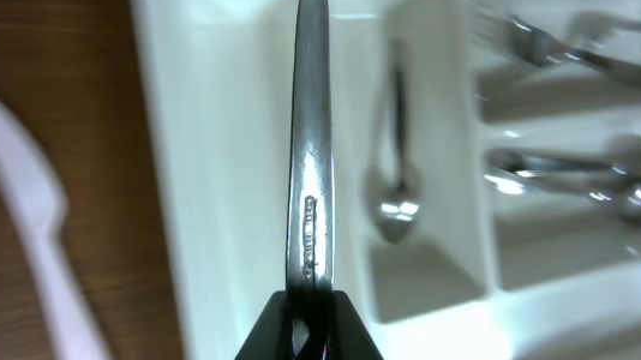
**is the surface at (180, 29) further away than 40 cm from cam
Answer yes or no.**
no

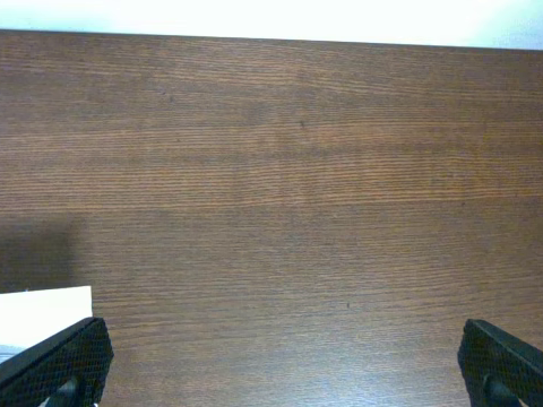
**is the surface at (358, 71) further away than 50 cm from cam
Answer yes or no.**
no

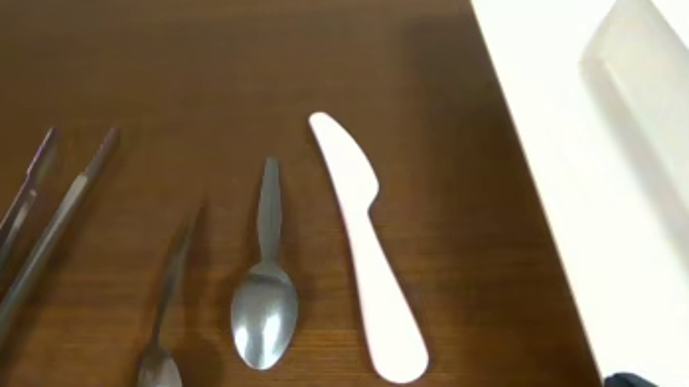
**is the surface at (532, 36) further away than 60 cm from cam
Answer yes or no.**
no

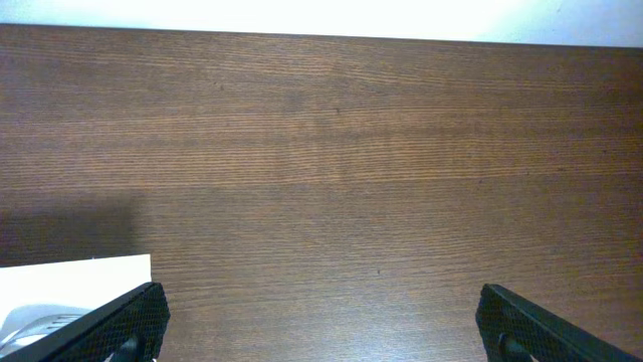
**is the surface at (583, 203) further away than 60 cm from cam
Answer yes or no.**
no

